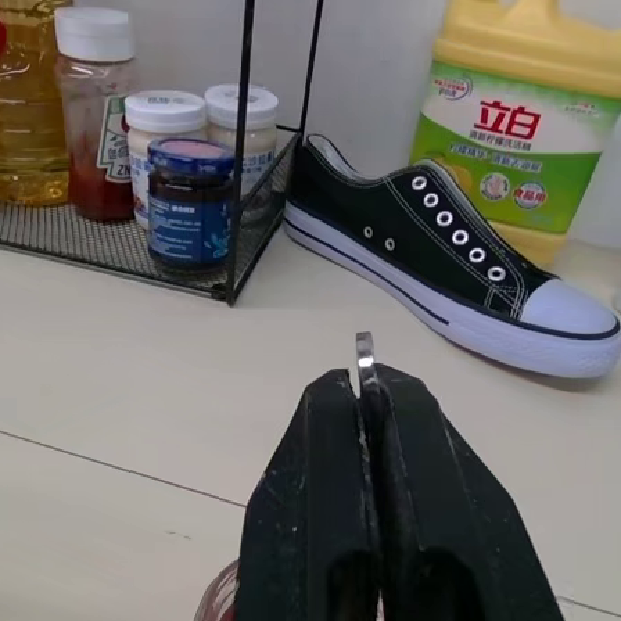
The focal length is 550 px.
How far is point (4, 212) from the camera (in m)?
0.438
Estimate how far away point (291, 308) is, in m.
0.384
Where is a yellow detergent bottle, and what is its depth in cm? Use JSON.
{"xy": [531, 86], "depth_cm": 38.9}
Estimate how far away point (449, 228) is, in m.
0.374
